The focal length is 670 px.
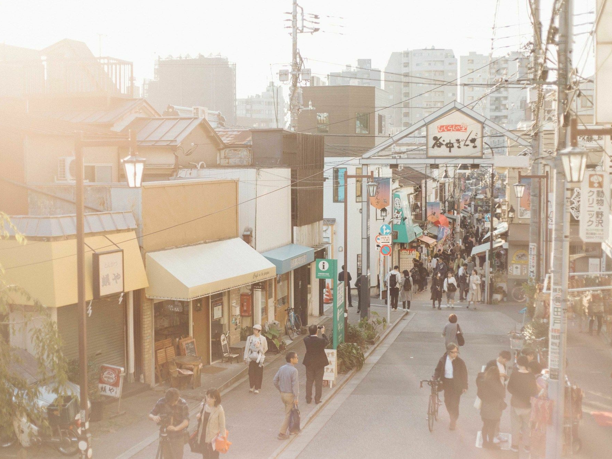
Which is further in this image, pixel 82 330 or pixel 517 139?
pixel 517 139

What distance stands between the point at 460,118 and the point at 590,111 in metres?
5.45

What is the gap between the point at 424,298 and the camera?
34.5 metres

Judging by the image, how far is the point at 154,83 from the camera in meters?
73.5

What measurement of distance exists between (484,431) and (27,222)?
9.27 metres

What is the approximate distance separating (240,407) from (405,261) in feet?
81.2

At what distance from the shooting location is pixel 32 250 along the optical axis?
1247 cm

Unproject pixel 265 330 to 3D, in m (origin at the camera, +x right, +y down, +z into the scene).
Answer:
(-1.23, 3.09, 20.37)

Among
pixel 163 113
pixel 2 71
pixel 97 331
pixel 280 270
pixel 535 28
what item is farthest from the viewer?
pixel 163 113

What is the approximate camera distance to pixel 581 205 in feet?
46.2

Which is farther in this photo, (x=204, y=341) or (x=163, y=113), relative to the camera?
(x=163, y=113)

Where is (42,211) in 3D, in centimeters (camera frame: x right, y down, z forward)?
(-622, -43, 1562)

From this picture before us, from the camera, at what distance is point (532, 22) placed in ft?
37.9

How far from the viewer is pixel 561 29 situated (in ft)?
35.8

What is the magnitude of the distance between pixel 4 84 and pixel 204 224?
1406 centimetres

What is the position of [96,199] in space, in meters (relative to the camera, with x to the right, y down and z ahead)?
(-5.00, -0.71, 15.78)

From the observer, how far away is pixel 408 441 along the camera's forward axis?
1180cm

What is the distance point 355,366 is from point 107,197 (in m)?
7.74

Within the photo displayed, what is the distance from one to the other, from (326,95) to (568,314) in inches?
1283

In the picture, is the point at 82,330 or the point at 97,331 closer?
the point at 82,330

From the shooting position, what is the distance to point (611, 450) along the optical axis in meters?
10.7

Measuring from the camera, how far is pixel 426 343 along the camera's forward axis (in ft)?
71.5

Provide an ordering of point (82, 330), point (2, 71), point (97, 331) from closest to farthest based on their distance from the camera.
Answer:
point (82, 330) → point (97, 331) → point (2, 71)
